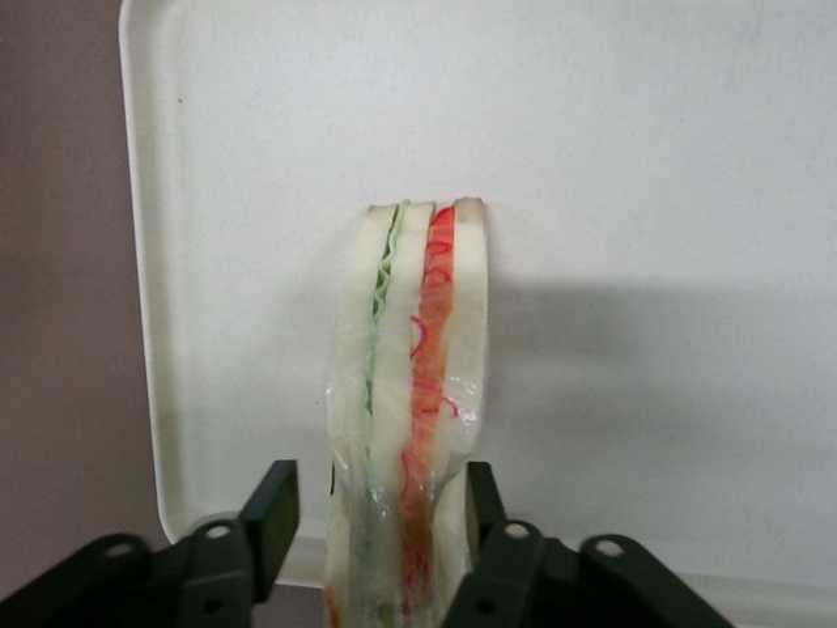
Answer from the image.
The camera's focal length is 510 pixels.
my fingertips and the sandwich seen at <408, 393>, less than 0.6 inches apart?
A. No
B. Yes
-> A. No
